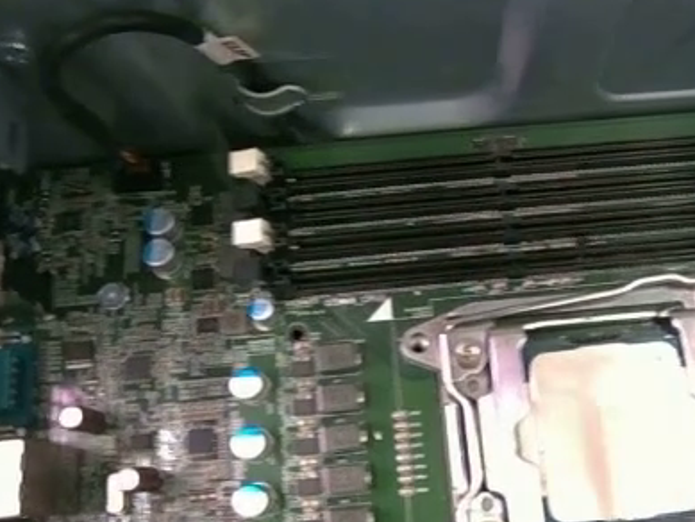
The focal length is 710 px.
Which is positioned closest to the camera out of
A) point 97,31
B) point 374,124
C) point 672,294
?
point 97,31

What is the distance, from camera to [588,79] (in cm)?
19.1

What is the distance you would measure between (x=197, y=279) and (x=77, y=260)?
0.035 metres

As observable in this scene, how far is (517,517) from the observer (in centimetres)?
16.7

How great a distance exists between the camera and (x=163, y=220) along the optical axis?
198 mm

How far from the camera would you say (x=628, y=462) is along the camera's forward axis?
0.546 feet

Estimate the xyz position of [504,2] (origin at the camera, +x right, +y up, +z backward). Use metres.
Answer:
(0.036, 0.059, -0.163)

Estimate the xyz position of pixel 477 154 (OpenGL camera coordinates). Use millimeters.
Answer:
(37, 30, -202)

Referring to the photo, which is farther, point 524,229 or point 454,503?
point 524,229

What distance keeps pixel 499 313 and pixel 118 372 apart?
10.2cm

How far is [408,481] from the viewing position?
177mm

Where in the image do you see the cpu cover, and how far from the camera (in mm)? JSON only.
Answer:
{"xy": [499, 435], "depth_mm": 174}

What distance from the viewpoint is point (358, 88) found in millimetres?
194

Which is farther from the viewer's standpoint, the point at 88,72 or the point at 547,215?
the point at 547,215

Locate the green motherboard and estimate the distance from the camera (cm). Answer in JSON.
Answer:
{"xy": [159, 274], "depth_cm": 20.2}

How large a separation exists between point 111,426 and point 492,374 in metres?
0.100

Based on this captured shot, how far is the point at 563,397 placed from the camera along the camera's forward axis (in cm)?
17.3

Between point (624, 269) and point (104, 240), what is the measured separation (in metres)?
0.145

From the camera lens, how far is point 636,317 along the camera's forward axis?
180 mm
